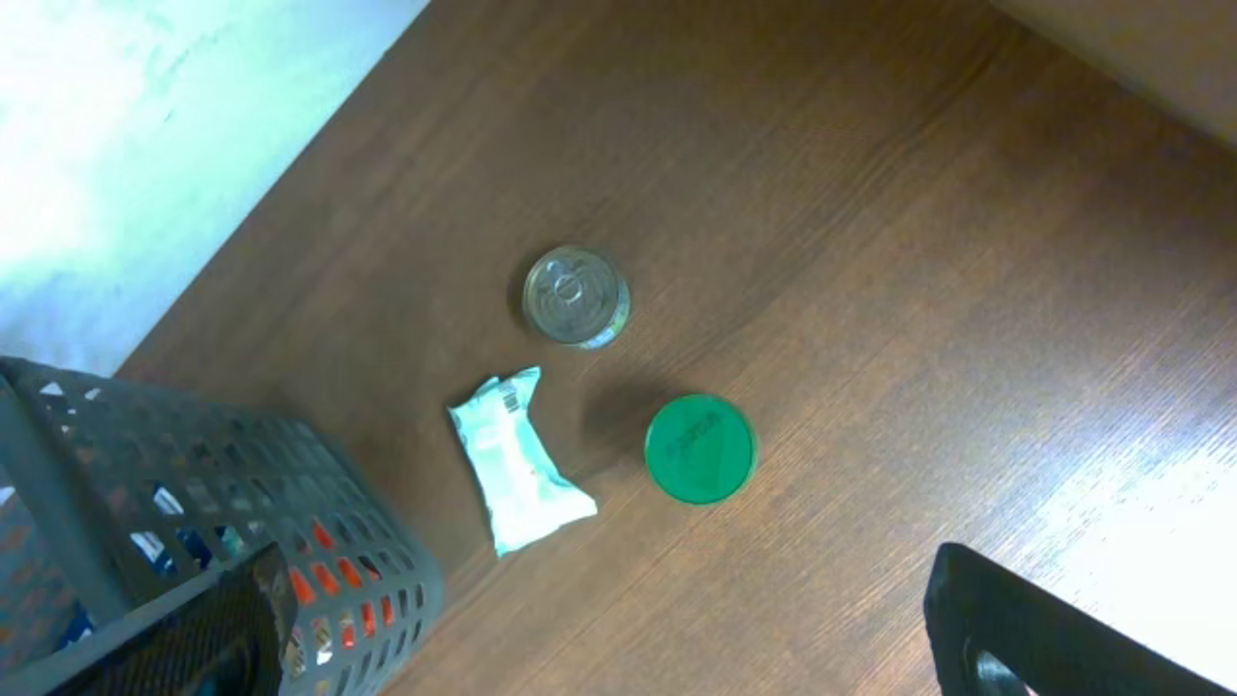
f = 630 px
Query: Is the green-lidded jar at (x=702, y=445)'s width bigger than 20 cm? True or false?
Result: False
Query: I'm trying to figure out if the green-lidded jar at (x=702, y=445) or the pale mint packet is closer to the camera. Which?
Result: The green-lidded jar, by the look of it.
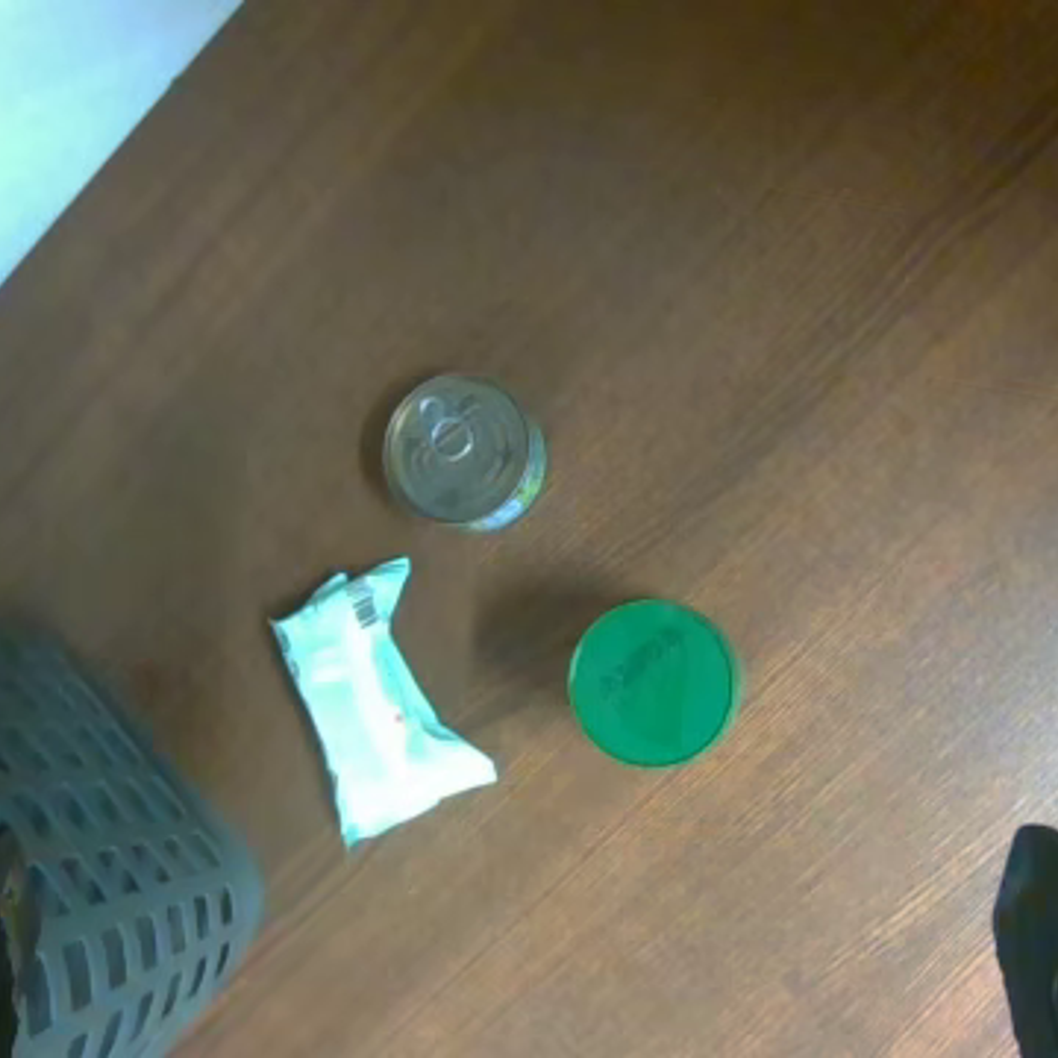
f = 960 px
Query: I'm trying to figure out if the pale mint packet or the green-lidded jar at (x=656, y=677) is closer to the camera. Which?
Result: The green-lidded jar, by the look of it.
